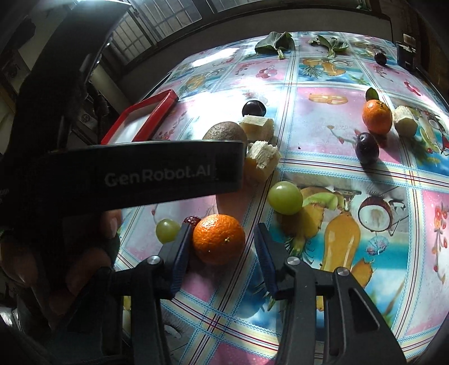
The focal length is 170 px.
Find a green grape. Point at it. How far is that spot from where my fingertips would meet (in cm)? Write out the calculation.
Where the fingertips would meet: pixel (224, 232), depth ≈ 12.9 cm
Green grape: pixel (284, 195), depth ≈ 11.5 cm
Ahead = object depth - fingertip depth = 11.5 - 12.9 = -1.4 cm
Right of the fingertips ≈ 4.2 cm
Down from the fingertips ≈ -2.9 cm
Distance = √(ahead² + right² + down²) = √((-1.4)² + 4.2² + (-2.9)²) = 5.3 cm
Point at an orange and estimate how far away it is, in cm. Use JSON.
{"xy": [219, 235], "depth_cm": 10.5}
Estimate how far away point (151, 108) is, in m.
0.366
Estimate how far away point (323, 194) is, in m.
0.121
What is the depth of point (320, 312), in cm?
7.6
